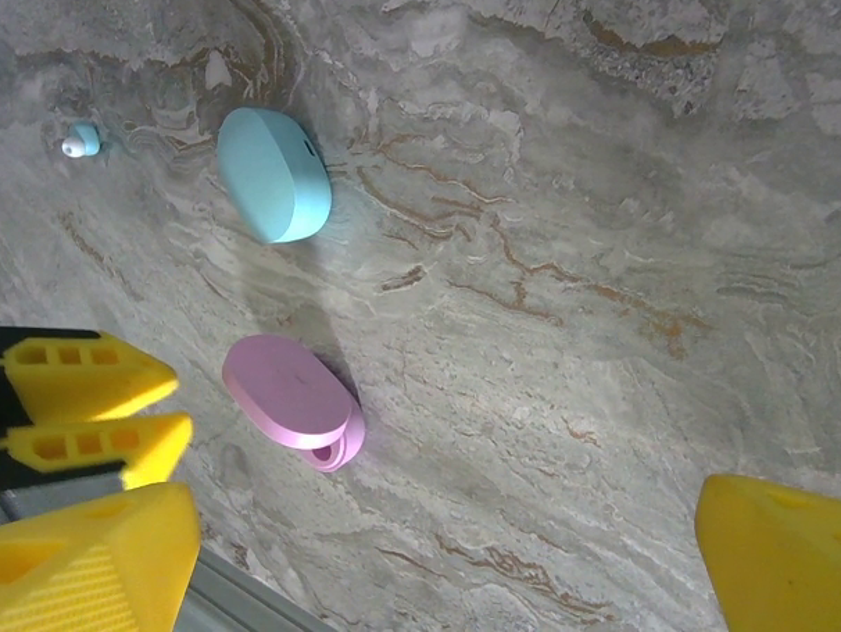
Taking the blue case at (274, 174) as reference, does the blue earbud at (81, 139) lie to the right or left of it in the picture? left
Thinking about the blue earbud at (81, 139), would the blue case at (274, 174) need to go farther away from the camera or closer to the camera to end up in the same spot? farther
